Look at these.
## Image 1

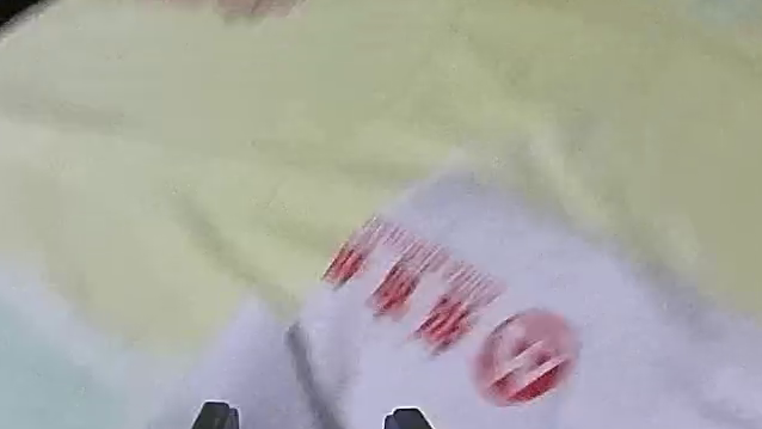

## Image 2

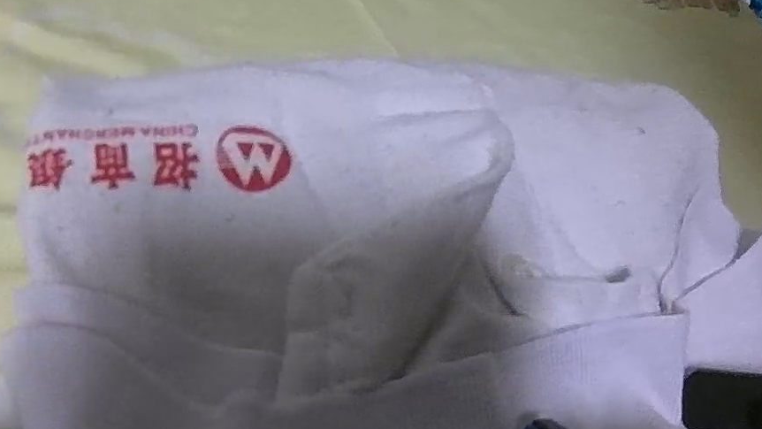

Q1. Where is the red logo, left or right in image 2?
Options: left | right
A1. left

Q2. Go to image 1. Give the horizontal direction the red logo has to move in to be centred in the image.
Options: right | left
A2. left

